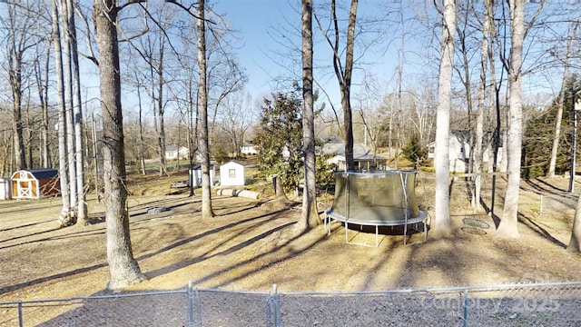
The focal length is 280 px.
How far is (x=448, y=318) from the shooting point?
4.07 m

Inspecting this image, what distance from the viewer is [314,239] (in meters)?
7.69

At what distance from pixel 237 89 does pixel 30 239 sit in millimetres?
12861

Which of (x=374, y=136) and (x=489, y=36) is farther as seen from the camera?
(x=374, y=136)

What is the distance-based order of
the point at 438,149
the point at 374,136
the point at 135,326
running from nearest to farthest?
the point at 135,326, the point at 438,149, the point at 374,136

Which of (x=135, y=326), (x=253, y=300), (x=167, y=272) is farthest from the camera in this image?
(x=167, y=272)

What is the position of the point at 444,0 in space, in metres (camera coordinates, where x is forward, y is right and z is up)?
(7.21, 3.90, 4.13)

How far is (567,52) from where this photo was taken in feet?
22.2

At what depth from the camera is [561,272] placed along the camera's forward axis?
536 cm

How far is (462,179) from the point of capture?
864 inches

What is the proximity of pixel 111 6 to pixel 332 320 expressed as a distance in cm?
601

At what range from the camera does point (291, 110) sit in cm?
1563

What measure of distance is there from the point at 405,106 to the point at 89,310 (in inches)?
1259

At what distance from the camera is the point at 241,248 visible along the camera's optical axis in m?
7.25

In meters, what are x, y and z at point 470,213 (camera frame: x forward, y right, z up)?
(10.79, 6.82, -1.87)

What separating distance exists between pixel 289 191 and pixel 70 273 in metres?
11.3

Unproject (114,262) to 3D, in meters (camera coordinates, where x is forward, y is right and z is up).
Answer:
(5.10, -3.15, -1.78)

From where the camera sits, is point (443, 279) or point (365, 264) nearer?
point (443, 279)

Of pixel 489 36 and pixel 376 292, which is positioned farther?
pixel 489 36

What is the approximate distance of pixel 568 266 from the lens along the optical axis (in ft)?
18.3

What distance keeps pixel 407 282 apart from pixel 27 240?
10388 millimetres

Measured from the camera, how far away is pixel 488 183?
1919 centimetres

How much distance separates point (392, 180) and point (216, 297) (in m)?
5.32
